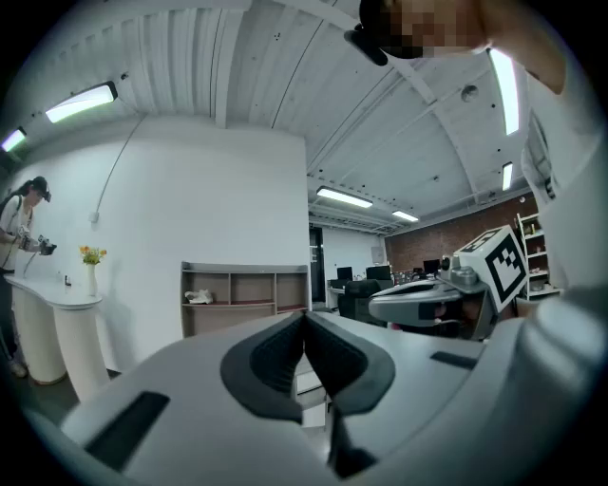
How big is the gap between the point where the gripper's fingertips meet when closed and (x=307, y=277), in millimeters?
1019

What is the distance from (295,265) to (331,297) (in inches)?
140.29

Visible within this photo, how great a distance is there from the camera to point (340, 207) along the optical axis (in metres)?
3.531

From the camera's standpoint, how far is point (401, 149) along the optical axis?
168.7cm

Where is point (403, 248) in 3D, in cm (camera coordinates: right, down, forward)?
(375.8, 22.7, 480.7)

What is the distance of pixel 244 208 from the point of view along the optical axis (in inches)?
44.57

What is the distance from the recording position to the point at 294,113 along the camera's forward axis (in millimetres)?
1276

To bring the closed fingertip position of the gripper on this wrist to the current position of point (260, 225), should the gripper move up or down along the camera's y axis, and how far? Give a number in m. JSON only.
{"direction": "up", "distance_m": 0.194}

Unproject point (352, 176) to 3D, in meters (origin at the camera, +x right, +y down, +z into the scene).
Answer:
(0.897, -1.221, 2.424)

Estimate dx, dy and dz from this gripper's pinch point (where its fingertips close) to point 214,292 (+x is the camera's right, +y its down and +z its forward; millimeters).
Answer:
(-656, 313, 795)

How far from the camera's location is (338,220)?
4.531 meters

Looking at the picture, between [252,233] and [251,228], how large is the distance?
41 mm

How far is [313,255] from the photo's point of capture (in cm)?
451.4

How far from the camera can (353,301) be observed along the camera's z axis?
1354mm

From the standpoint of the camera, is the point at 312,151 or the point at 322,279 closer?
the point at 312,151

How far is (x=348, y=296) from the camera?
4.529ft

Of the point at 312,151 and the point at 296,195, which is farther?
the point at 312,151

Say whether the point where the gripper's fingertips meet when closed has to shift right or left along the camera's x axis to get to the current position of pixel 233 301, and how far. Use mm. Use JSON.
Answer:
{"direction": "left", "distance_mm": 517}

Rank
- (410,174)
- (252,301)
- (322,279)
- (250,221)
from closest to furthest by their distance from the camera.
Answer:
(252,301), (250,221), (410,174), (322,279)

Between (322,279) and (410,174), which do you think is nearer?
(410,174)

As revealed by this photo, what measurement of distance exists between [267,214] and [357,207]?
3.045 metres

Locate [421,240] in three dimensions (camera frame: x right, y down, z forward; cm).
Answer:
(413.1, -5.8, 423.6)

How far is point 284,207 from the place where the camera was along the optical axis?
4.229 ft

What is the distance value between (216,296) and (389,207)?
13.485 feet

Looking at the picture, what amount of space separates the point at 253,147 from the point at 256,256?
1118 millimetres

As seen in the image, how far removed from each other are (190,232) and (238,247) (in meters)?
0.397

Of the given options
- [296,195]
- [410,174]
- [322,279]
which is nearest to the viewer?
[296,195]
